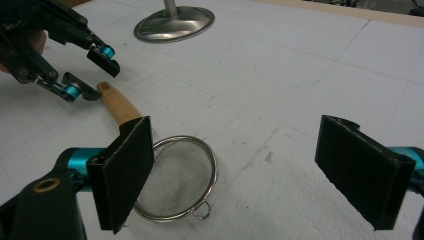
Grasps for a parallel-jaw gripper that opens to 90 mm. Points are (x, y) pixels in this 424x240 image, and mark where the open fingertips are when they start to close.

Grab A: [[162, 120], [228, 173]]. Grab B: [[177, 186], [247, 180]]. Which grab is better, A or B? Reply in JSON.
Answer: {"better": "B", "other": "slips"}

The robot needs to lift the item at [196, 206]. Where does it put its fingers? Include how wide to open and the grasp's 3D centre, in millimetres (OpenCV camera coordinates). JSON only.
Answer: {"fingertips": [[169, 239], [187, 134]], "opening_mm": 89, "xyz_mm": [-25, 45, 170]}

